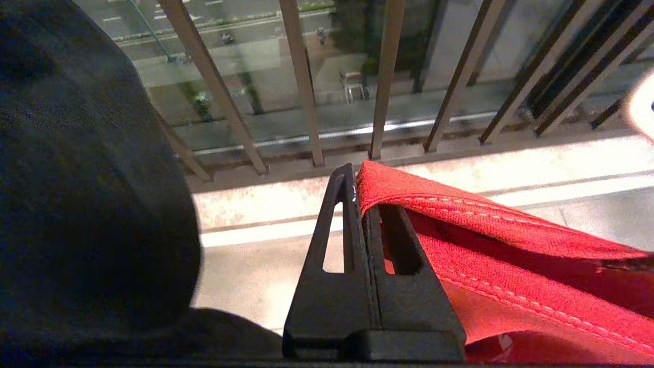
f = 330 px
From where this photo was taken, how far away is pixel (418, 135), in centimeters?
About 78.8 cm from the camera.

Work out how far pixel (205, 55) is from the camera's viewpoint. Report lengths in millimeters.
It's 462 mm away.

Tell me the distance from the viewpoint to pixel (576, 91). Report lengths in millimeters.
638 mm, roughly.

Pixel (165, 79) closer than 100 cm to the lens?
Yes

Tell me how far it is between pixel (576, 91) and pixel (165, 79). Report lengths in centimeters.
Around 74.7 cm.

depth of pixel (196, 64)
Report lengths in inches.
I'd estimate 18.9 in.

